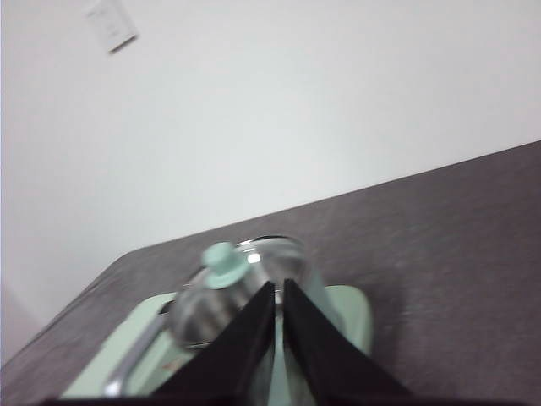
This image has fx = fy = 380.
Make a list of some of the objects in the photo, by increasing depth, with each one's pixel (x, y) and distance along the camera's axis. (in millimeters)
silver pot lid: [230, 274]; 357 mm
light green tray: [163, 358]; 414 mm
white light switch: [113, 27]; 800 mm

